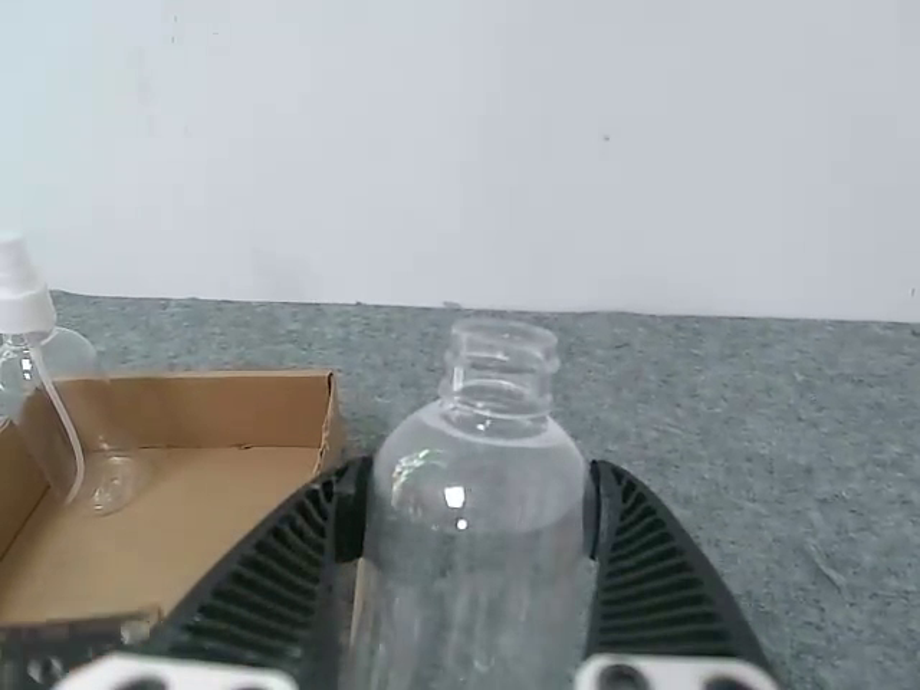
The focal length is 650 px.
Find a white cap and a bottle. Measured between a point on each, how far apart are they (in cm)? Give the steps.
White cap: pixel (26, 309), depth ≈ 26.8 cm
Bottle: pixel (470, 585), depth ≈ 11.6 cm
Gap in the image plane ≈ 19.3 cm
Depth gap = 26.8 - 11.6 = 15.2 cm
Straight-line distance = √(gap in the image plane² + depth gap²) = √(19.3² + 15.2²) = 24.6 cm
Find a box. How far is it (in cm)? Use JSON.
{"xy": [232, 439], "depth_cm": 36.2}
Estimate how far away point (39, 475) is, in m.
0.34
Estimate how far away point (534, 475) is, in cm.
11.7
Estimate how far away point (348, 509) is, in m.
0.12
